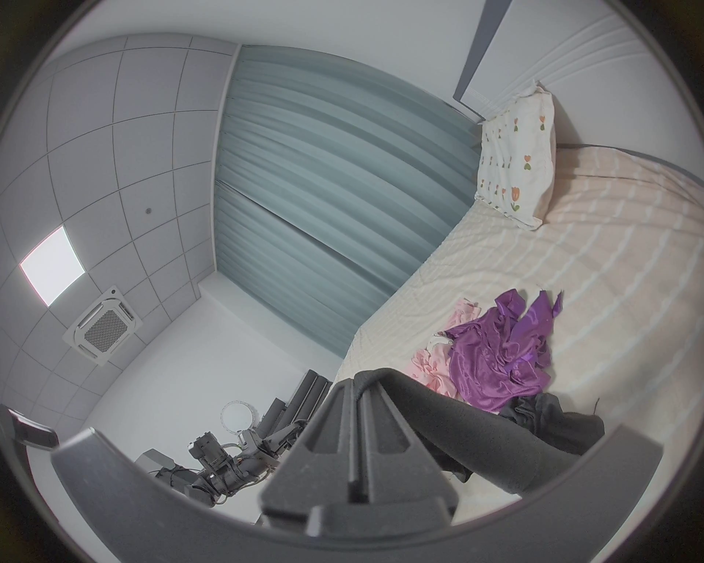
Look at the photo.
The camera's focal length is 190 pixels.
Pixel (x=459, y=165) further away than pixel (x=208, y=261)? (yes/no)
Answer: no
How far are pixel (x=255, y=260) and pixel (x=459, y=165) from each other? Roughly is fine.
Answer: 2.6 m
From this vantage point, how far off is pixel (x=377, y=290)? Roughly is fine.
Answer: 2.0 m
Guess how far pixel (x=191, y=346) is from the lens. Roughly is fine.
Answer: 2.4 m
Is pixel (x=434, y=138) out past 0.8 m from the camera? (yes/no)
Answer: yes
